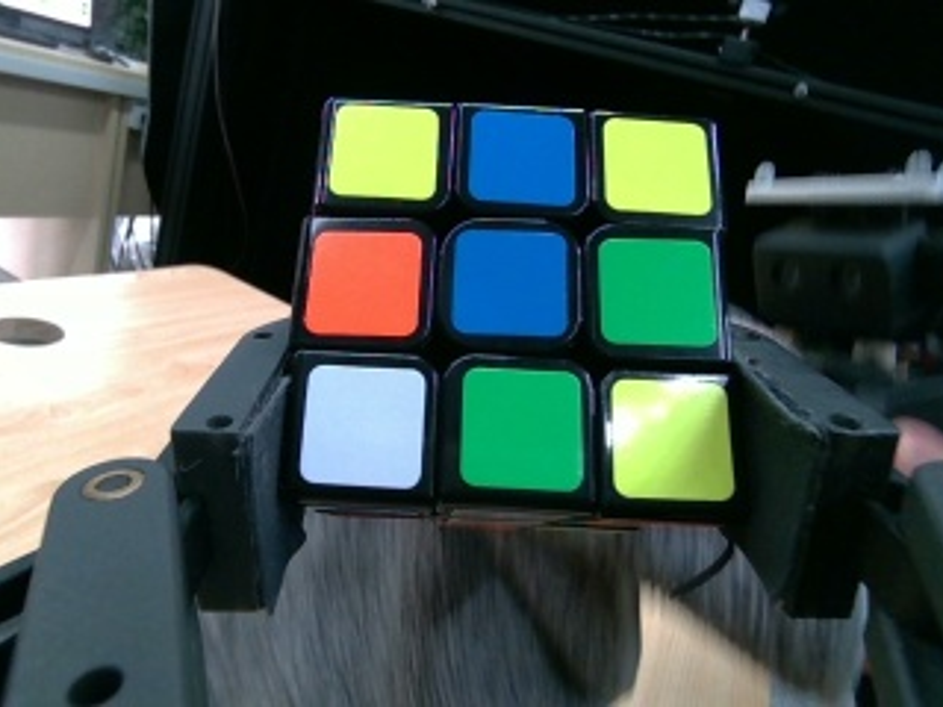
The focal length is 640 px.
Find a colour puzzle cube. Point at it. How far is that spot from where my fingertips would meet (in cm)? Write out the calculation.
Where the fingertips would meet: pixel (487, 395), depth ≈ 11.4 cm
Colour puzzle cube: pixel (514, 366), depth ≈ 8.8 cm
Ahead = object depth - fingertip depth = 8.8 - 11.4 = -2.6 cm
Right of the fingertips ≈ 0.2 cm
Down from the fingertips ≈ -0.6 cm
Total distance = sqrt(ahead^2 + right^2 + down^2) = sqrt((-2.6)^2 + 0.2^2 + (-0.6)^2) = 2.7 cm
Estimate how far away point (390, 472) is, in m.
0.083
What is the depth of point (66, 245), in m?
1.763
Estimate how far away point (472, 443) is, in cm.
8.4
